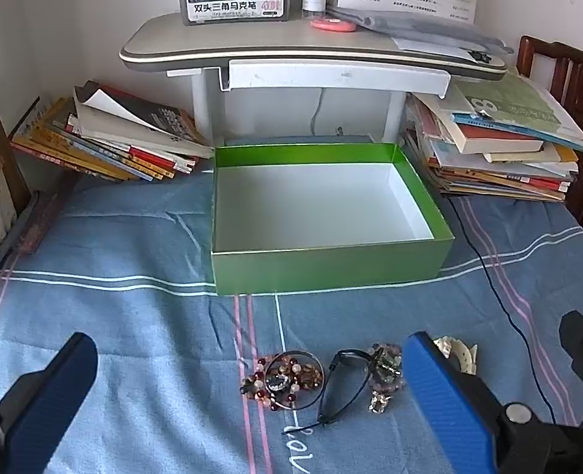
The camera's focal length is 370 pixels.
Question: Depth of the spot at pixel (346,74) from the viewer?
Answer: Estimated at 35.2 cm.

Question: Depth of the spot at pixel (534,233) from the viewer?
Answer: Estimated at 51.5 cm.

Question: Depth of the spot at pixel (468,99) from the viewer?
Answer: Estimated at 47.0 cm.

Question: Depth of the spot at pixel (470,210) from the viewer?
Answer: Estimated at 54.0 cm.

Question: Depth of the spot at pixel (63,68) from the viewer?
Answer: Estimated at 52.5 cm.

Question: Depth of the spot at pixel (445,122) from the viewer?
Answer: Estimated at 50.9 cm.

